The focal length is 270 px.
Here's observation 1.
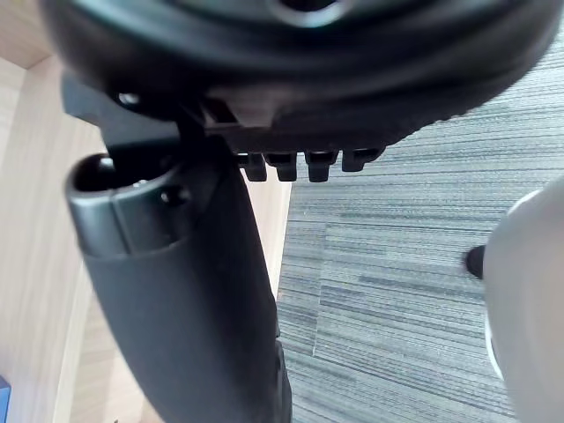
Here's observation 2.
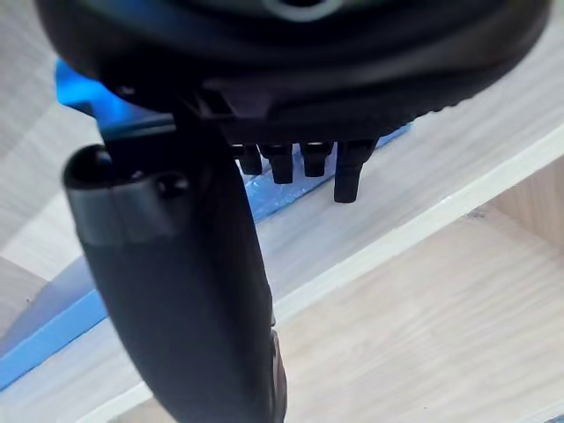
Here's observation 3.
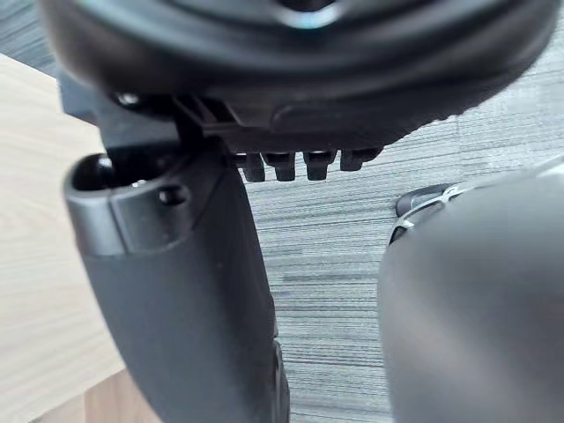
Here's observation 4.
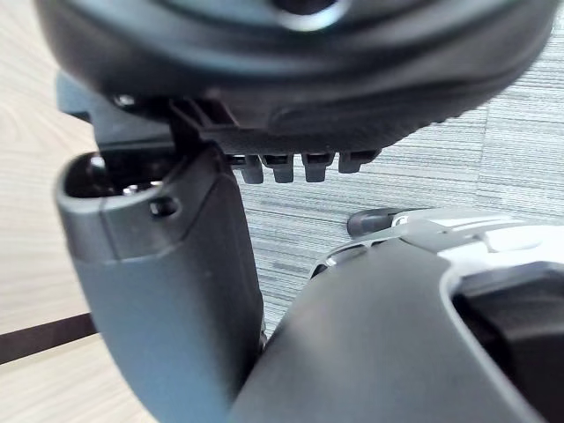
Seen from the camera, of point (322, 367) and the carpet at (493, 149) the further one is the carpet at (493, 149).
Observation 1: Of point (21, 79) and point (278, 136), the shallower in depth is point (278, 136).
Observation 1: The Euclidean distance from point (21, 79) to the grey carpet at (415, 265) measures eighty-six centimetres.
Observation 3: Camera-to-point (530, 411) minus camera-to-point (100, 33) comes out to nine centimetres.
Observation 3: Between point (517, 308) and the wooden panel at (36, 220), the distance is forty-five centimetres.
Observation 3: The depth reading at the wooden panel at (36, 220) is thirty-one centimetres.
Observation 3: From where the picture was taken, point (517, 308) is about twelve centimetres away.
